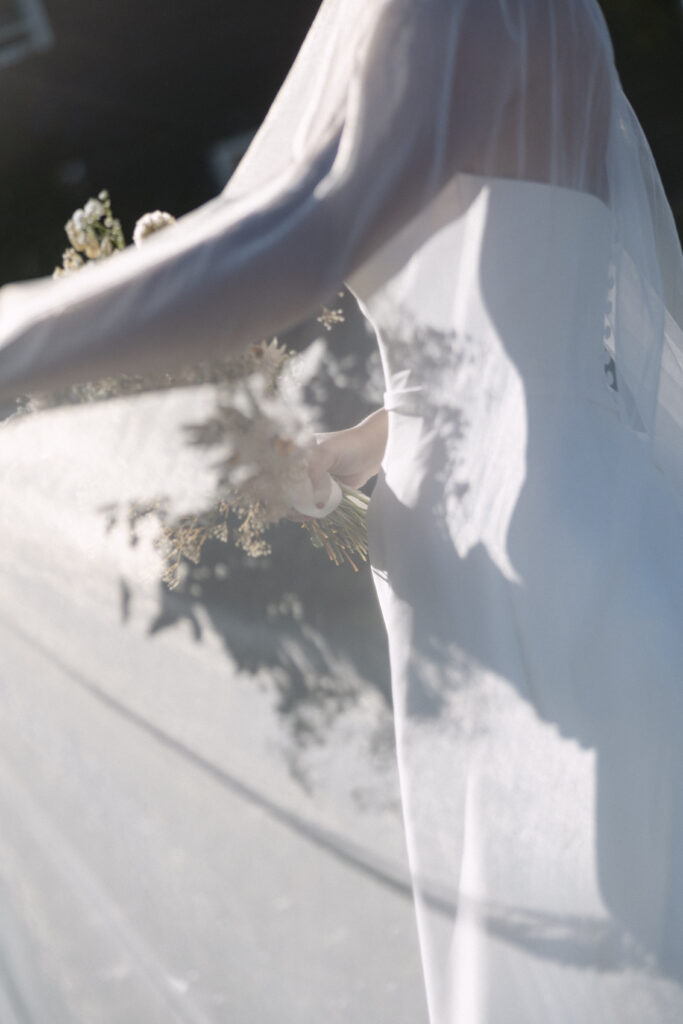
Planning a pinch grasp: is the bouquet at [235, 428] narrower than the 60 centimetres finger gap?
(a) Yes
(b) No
(a)
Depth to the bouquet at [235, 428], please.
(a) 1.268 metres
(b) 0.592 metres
(a)
